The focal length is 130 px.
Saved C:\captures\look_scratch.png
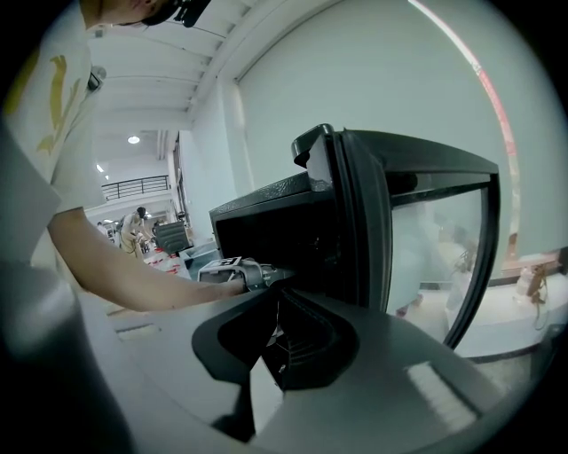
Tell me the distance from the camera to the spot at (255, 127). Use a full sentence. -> The spot at (255, 127) has a depth from the camera of 98.9 cm.
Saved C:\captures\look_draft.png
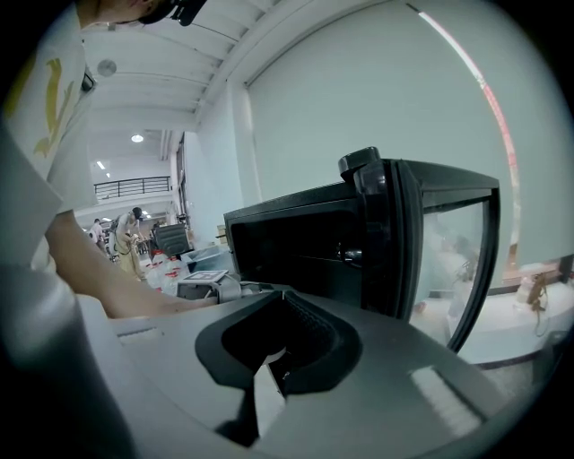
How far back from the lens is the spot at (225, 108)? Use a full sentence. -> The spot at (225, 108) lies at roughly 103.2 cm from the camera.
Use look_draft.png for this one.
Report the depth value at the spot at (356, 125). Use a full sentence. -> From where the picture was taken, the spot at (356, 125) is about 59.4 cm away.
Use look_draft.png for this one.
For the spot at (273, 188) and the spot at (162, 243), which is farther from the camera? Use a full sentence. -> Looking at the spot at (273, 188) and the spot at (162, 243), the one further back is the spot at (162, 243).
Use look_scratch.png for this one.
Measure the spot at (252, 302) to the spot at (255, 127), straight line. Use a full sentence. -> Going straight from the spot at (252, 302) to the spot at (255, 127) covers 129.3 cm.
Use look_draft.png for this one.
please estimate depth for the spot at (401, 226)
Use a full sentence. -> The camera is separated from the spot at (401, 226) by 6.5 cm.
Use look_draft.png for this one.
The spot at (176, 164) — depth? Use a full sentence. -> By my estimate, the spot at (176, 164) is 313.8 cm from the camera.
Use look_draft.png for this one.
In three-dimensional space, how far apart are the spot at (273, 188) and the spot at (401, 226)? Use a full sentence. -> As the crow flies, the spot at (273, 188) to the spot at (401, 226) is 106.3 cm.
